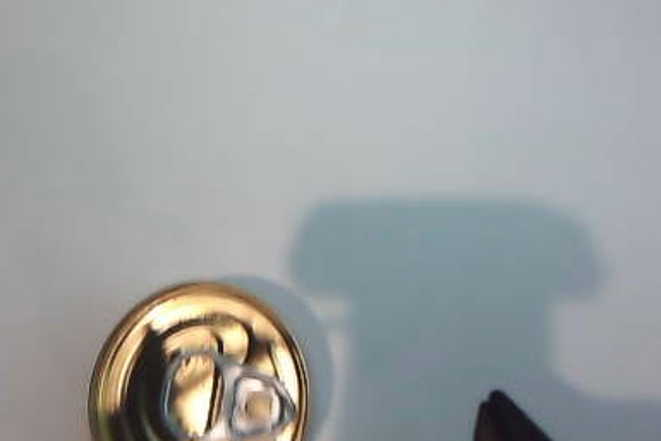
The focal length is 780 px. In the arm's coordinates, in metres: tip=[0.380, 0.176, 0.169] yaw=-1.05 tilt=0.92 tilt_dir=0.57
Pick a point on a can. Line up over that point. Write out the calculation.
Can: pixel (200, 383)
Going straight down, the gripper lands at: (256, 418)
Gap right in the image ~ -0.014 m
Gap up in the image ~ 0.007 m
Image right, in the arm's axes = (cos(yaw), sin(yaw)) = (cos(-1.05), sin(-1.05)) = (0.498, -0.867)
Image up, in the arm's axes = (-sin(yaw), cos(yaw)) = (0.867, 0.498)
Move = gap right * image right + gap up * image up = -0.014 * (0.498, -0.867) + 0.007 * (0.867, 0.498) = (-0.001, 0.016) m
New position = tip + move = (0.380, 0.176) + (-0.001, 0.016) = (0.379, 0.192) m
Length of the move = sqrt((-0.001)**2 + 0.016**2) = 0.016 m
Lined up before moving (within 0.02 m)? 0.016 < 0.02, so yes
